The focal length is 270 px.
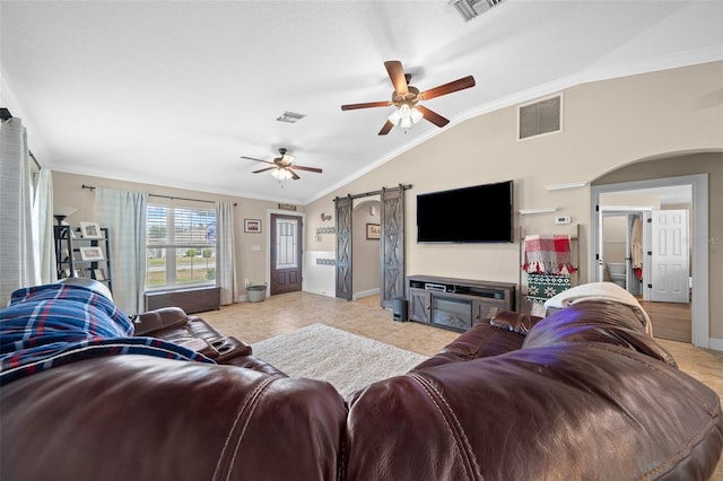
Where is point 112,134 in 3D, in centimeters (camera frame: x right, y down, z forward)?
(-308, -131, 333)

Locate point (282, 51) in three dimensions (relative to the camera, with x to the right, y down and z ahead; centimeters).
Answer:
(-69, -165, 235)

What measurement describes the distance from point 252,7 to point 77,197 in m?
4.38

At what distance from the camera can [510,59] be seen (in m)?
2.88

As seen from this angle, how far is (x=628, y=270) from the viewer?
6070 mm

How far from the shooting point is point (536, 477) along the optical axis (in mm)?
390

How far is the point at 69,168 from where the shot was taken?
13.3 feet

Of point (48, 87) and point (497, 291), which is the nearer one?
point (48, 87)

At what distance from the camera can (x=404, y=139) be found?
15.3 feet

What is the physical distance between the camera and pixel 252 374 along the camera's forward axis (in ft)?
1.70

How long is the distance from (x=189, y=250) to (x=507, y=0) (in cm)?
592

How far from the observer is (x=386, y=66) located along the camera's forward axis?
217cm

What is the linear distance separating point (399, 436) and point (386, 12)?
2.72m

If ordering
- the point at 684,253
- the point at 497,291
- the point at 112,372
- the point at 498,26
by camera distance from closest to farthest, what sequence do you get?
the point at 112,372, the point at 498,26, the point at 497,291, the point at 684,253

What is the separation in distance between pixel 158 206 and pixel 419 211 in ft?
15.5

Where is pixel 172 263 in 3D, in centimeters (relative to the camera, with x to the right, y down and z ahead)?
(-358, 44, 508)

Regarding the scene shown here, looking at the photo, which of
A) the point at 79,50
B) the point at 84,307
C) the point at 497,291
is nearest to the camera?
the point at 84,307

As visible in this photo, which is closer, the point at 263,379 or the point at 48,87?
the point at 263,379

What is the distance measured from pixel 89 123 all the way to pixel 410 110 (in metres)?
3.57

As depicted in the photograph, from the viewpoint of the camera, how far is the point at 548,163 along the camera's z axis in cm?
344

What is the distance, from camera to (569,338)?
959mm

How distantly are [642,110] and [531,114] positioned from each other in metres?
1.05

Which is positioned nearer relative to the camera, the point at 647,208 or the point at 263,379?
the point at 263,379
